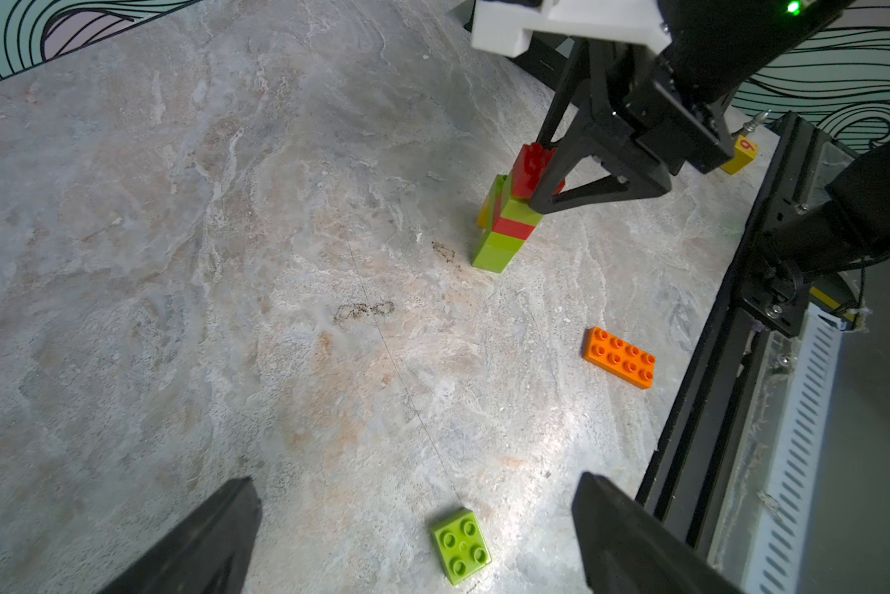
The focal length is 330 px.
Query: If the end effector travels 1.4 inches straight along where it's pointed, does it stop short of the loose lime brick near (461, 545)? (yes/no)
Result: yes
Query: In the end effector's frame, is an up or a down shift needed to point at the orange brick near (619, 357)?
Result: down
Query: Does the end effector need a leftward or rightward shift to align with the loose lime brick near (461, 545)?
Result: right
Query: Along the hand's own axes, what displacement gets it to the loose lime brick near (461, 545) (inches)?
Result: 1.4 inches right; 6.7 inches down; 3.2 inches forward
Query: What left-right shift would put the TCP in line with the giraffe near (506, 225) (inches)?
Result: 3.1 inches right
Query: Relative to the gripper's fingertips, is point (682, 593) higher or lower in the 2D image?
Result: lower
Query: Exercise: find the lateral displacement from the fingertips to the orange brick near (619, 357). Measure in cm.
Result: 19.4 centimeters right
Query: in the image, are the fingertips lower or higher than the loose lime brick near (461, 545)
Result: higher
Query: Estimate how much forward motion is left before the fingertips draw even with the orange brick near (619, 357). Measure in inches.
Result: 7.7 inches
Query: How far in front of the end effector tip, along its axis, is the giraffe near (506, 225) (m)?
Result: 0.222 meters
